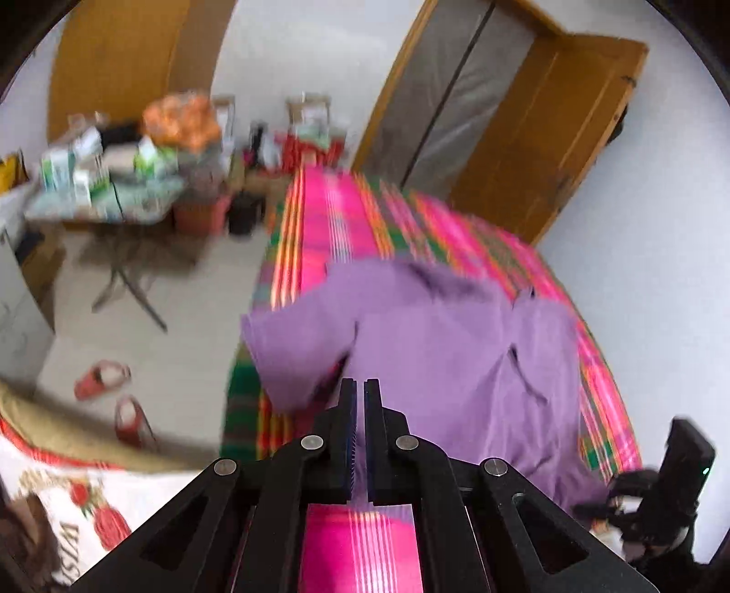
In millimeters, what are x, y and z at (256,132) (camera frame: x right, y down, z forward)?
(-605, -1017, 1264)

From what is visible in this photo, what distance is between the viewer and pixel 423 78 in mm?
1332

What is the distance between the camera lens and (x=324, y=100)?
115.7cm

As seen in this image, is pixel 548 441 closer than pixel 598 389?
Yes

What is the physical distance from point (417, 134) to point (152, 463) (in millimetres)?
2159

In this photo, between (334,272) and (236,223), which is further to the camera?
(236,223)

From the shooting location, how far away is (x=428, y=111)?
1525 mm

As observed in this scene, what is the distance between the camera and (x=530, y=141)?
115.3cm

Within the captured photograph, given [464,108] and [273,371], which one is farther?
[464,108]

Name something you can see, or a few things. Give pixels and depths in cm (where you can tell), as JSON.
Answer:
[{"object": "bed", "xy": [329, 227], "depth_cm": 41.2}, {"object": "purple garment", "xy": [437, 346]}, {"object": "cluttered bench", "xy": [104, 200]}, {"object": "wooden door", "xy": [547, 136], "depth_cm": 102.2}]

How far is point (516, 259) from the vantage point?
0.638m

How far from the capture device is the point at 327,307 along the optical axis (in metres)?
0.287

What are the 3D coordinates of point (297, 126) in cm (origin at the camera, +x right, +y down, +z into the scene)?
(-33.6, -95.7, 117.9)

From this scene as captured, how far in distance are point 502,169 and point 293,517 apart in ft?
6.090

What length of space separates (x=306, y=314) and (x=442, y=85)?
1975 millimetres

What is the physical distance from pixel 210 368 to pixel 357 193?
0.780m

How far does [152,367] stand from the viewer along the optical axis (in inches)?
31.03

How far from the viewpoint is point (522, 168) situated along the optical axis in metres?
1.227
